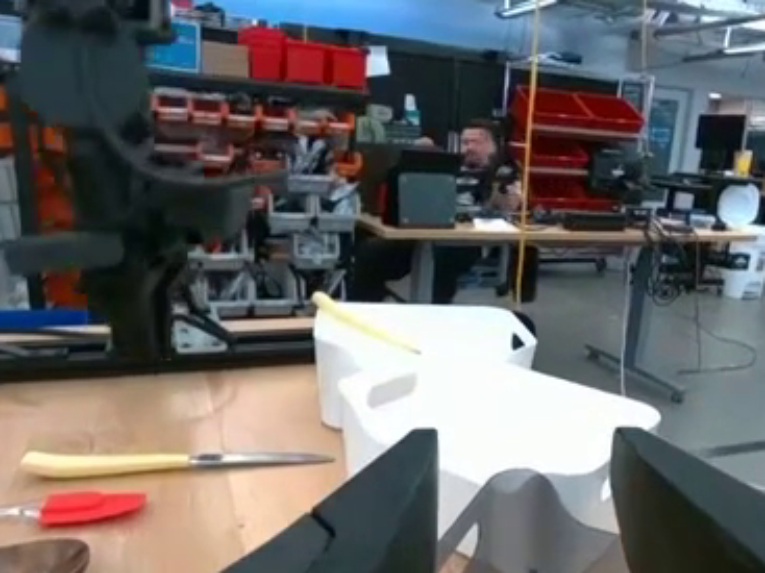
In the wrist camera view, aligning the jaws with the wooden spoon takes a move of 23.4 cm left and 17.9 cm down.
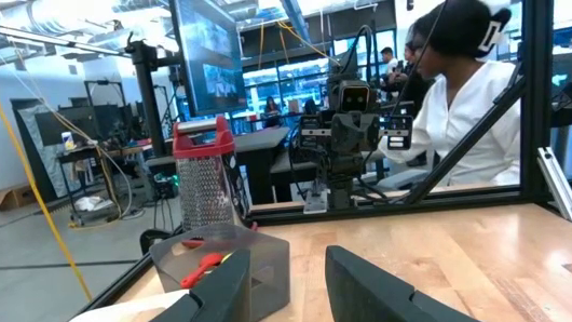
In the wrist camera view, aligning the jaws with the red spoon at column 207, row 259 takes a move of 7.9 cm left and 21.4 cm down.
